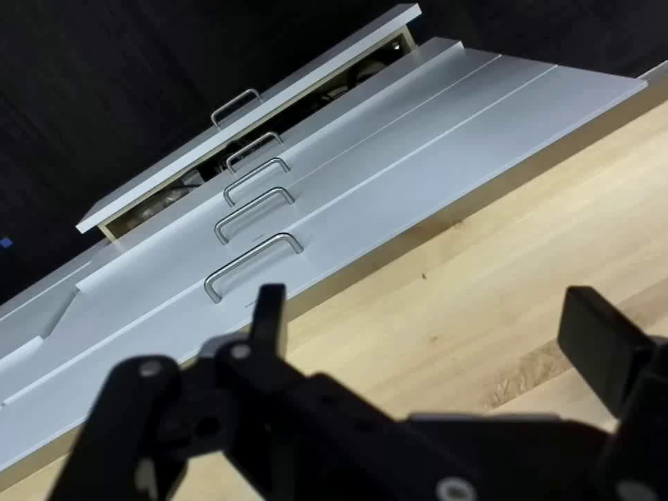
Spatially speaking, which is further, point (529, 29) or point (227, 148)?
point (529, 29)

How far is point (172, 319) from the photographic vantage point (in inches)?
22.14

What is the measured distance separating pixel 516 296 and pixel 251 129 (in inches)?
26.85

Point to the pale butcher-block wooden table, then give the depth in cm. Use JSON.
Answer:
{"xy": [563, 230], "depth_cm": 41.4}

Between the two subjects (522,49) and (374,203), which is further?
(522,49)

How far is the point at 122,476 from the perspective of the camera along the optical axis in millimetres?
79

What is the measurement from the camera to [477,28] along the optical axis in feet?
3.891

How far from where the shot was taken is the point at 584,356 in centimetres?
14.7

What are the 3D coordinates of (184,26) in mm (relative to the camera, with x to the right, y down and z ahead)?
(-323, -483, 1100)

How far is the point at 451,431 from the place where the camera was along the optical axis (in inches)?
3.65

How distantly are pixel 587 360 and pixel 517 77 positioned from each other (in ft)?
1.690

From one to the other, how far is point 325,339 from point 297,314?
3.3 cm

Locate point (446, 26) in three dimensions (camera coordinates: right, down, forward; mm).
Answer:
(257, -513, 1175)

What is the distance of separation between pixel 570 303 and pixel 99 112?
1214 millimetres

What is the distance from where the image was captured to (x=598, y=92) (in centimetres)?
45.0

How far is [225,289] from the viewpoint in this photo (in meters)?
0.534

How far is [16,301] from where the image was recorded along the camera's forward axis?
1159mm
